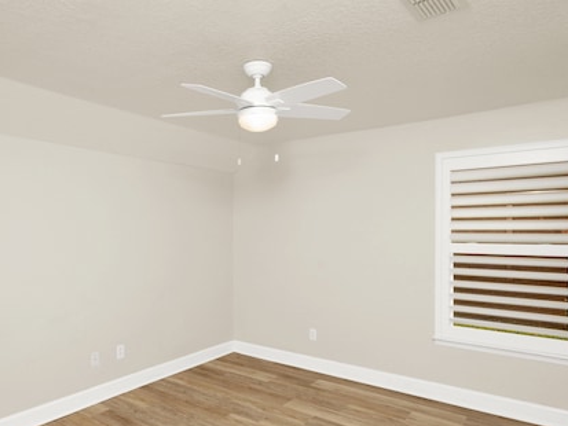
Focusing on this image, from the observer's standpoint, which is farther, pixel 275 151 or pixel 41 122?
pixel 275 151

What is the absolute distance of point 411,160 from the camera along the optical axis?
179 inches

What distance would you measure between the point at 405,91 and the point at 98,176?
259cm

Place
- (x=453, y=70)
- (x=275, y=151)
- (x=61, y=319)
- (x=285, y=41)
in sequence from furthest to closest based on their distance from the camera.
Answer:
(x=275, y=151), (x=61, y=319), (x=453, y=70), (x=285, y=41)

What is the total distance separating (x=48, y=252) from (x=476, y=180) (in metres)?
3.58

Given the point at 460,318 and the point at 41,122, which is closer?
the point at 41,122

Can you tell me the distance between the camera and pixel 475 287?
4.25 meters

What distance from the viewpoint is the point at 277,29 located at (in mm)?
2475

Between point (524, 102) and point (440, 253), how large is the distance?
4.47 feet

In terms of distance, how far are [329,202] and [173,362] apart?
2.28 meters

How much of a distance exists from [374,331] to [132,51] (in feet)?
11.0

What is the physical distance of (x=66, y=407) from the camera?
146 inches

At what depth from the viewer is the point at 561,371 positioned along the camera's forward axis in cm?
388

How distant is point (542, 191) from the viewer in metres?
4.01

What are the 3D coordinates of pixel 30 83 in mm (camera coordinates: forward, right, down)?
(3086, -1699, -874)

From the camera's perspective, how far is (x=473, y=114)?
14.0 ft

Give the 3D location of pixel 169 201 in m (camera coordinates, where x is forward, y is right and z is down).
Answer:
(4.84, -1.18, -0.12)

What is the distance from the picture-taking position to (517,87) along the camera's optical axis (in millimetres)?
3578

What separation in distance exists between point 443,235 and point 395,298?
0.73m

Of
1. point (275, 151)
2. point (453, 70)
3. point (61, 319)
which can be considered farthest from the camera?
point (275, 151)

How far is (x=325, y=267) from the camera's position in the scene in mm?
5003

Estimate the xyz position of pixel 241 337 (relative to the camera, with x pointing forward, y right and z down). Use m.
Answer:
(5.60, -0.51, 1.47)

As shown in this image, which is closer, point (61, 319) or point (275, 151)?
point (61, 319)
